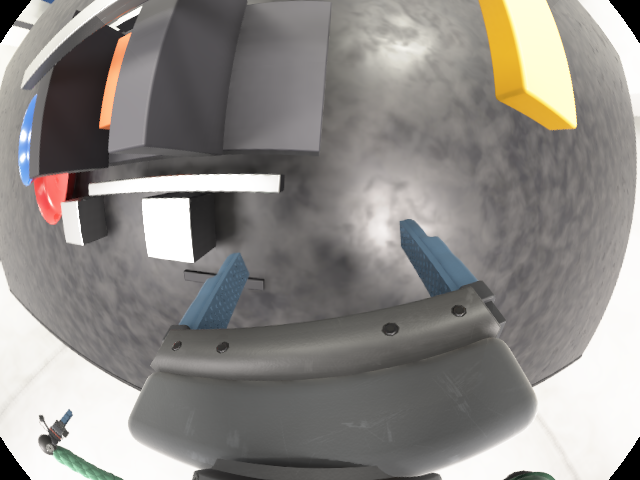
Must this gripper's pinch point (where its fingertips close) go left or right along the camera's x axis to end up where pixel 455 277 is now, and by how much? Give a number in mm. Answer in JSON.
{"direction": "right", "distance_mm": 56}

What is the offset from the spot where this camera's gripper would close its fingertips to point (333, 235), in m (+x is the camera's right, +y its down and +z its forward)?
(0.016, -0.012, 0.113)

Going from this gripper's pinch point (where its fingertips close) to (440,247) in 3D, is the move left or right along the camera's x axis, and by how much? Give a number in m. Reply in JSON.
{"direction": "right", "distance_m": 0.061}

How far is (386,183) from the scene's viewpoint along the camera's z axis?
0.814 ft

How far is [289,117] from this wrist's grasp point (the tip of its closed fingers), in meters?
0.12

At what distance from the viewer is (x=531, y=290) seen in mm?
294

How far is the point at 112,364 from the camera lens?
37.2 cm

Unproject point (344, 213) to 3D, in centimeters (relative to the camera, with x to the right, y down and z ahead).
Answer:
(2.8, -3.1, 25.8)

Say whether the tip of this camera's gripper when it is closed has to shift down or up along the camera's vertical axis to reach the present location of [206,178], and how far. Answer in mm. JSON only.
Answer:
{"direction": "up", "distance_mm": 60}

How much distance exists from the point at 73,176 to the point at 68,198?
0.04 metres

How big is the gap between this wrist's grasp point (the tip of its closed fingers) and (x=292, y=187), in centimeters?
12.2

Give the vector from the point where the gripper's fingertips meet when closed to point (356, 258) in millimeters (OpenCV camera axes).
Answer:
(45, 16, 121)

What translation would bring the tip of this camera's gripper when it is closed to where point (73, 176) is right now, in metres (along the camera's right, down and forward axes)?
(-0.423, -0.116, 0.056)

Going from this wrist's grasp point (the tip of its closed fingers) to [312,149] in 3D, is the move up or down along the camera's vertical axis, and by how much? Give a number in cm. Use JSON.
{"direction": "up", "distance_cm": 8.7}

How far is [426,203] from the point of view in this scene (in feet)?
0.83

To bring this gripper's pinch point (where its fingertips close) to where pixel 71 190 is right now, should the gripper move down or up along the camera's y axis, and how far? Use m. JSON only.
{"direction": "up", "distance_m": 0.093}

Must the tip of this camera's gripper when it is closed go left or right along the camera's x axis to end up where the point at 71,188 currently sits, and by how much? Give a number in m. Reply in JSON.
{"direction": "left", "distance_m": 0.431}

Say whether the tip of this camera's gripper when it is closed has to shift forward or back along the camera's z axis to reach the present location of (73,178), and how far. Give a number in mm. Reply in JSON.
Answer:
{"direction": "forward", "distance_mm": 58}
